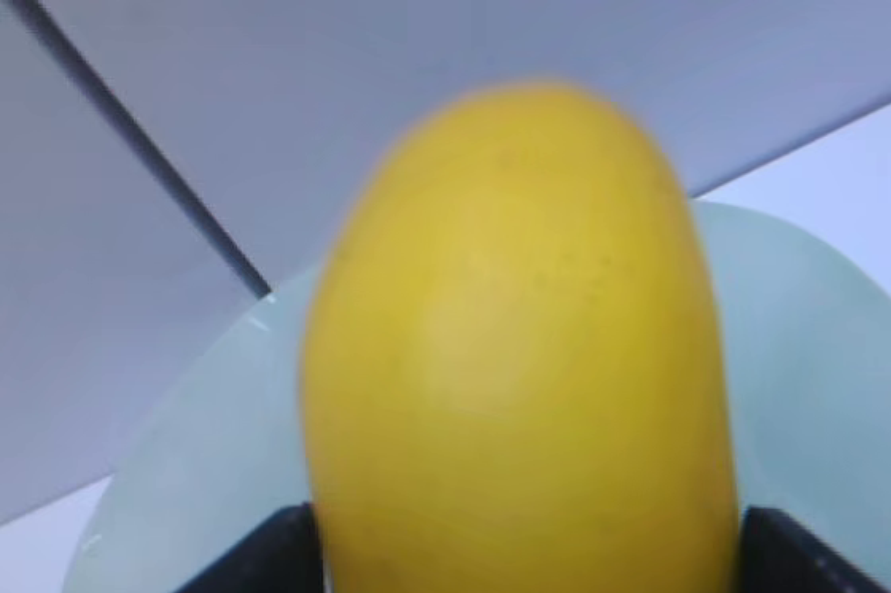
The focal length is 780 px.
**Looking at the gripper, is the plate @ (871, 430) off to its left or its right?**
right

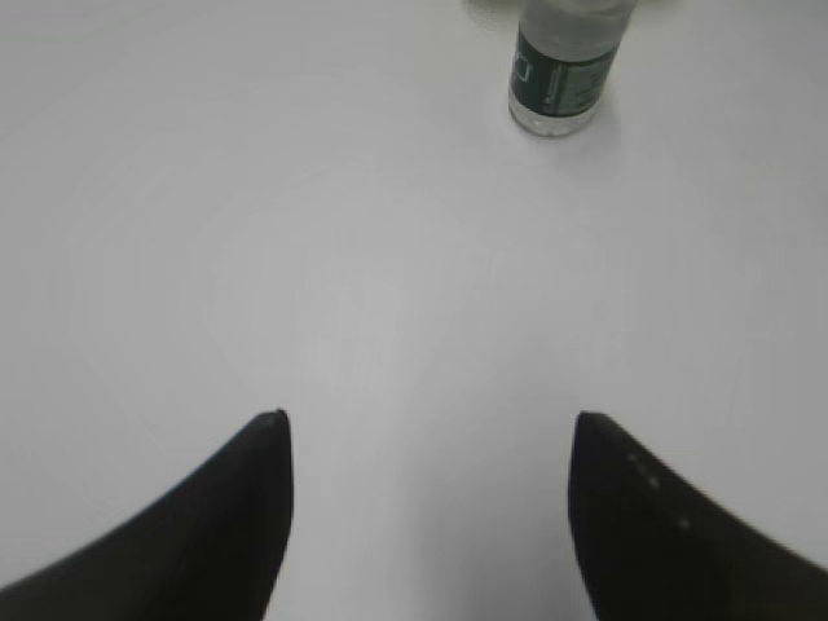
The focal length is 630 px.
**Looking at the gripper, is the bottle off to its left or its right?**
right

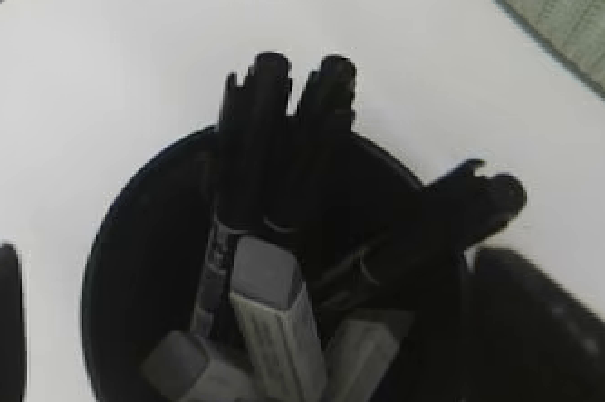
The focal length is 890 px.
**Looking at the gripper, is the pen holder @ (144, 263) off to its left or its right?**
left

